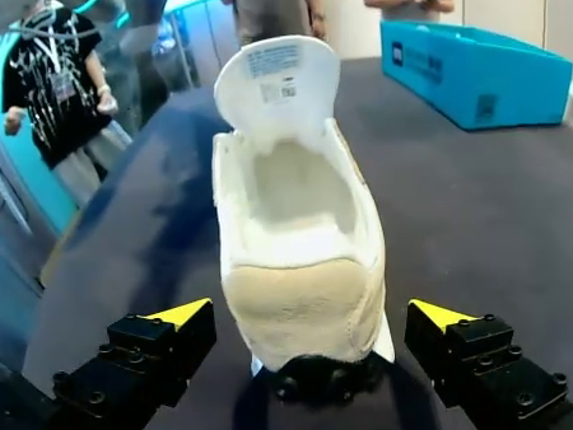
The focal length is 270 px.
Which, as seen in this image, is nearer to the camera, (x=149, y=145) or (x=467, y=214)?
(x=467, y=214)

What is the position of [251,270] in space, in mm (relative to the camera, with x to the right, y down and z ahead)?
(-13, 20, 97)

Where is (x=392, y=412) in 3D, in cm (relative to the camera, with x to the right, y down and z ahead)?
(6.2, 12.4, 12.3)

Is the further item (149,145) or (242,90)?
(149,145)

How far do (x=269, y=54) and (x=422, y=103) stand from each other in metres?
0.39

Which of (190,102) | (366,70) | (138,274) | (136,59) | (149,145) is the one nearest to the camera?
(138,274)

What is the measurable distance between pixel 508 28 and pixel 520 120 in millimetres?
2136

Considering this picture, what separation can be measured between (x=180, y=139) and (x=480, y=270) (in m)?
0.52

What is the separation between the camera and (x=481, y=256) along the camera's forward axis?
18.4 cm

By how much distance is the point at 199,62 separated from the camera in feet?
5.90

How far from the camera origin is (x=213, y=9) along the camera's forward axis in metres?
1.50

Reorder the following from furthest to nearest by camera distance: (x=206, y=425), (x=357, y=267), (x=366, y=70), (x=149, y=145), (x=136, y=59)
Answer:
(x=136, y=59), (x=366, y=70), (x=149, y=145), (x=206, y=425), (x=357, y=267)

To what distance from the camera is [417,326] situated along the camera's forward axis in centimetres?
9.8

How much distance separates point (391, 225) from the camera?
233 millimetres

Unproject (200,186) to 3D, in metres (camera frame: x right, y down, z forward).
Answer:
(-0.114, -0.037, 0.341)

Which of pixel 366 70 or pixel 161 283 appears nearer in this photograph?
pixel 161 283

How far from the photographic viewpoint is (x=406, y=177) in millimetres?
275

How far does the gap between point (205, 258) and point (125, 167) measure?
349 mm

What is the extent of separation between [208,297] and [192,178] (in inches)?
7.87

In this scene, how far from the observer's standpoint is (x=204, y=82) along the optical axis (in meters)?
1.91

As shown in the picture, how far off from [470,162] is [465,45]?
0.17 meters

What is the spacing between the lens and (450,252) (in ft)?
0.64

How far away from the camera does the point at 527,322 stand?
12.9 cm
